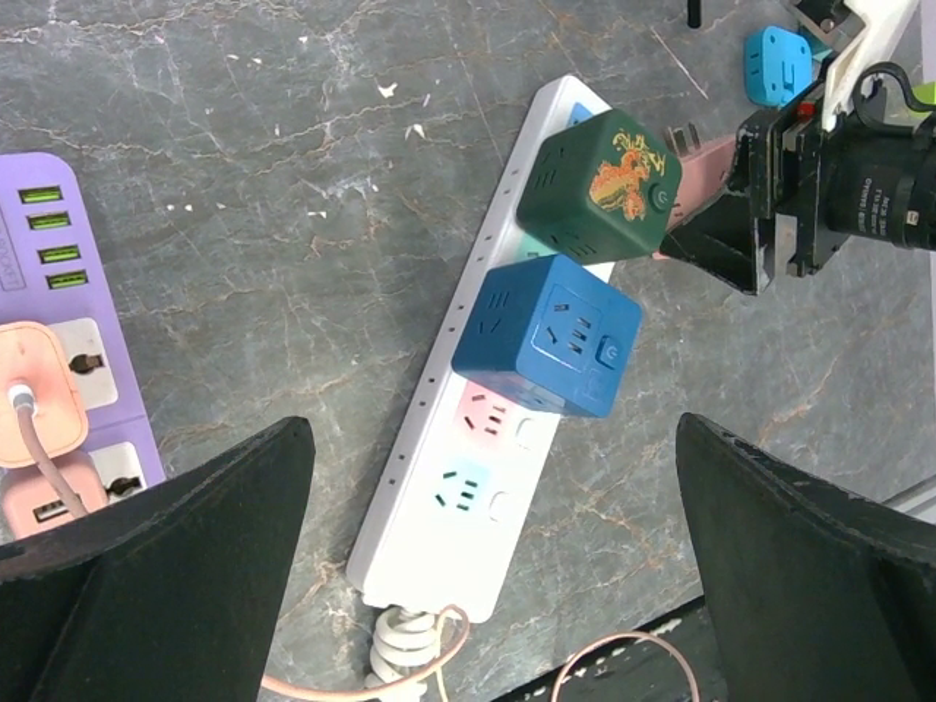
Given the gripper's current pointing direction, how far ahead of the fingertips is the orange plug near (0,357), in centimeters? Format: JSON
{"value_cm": 3.6}
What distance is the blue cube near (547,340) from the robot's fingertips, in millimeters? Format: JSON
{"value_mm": 131}
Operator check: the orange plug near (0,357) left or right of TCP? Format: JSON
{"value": "left"}
